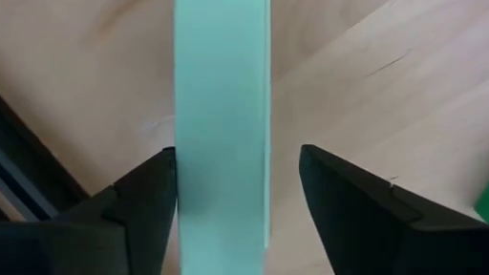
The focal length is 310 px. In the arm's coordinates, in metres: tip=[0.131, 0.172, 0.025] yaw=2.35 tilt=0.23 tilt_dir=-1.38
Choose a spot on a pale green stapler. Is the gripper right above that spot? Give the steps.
Pale green stapler: pixel (222, 113)
Spot straight below the gripper: (238, 157)
Gap right in the picture ~ -0.004 m
Gap up in the picture ~ 0.019 m
Picture right, in the arm's axes = (cos(yaw), sin(yaw)) = (cos(2.35), sin(2.35)) = (-0.703, 0.711)
Picture up, in the arm's axes = (-sin(yaw), cos(yaw)) = (-0.711, -0.703)
Move = gap right * picture right + gap up * picture up = -0.004 * (-0.703, 0.711) + 0.019 * (-0.711, -0.703) = (-0.011, -0.016) m
Goal = tip + move = (0.131, 0.172) + (-0.011, -0.016) = (0.120, 0.156) m
Distance to move = sqrt((-0.011)**2 + (-0.016)**2) = 0.019 m
Lined up (within 0.02 m)? 0.019 < 0.02, so yes
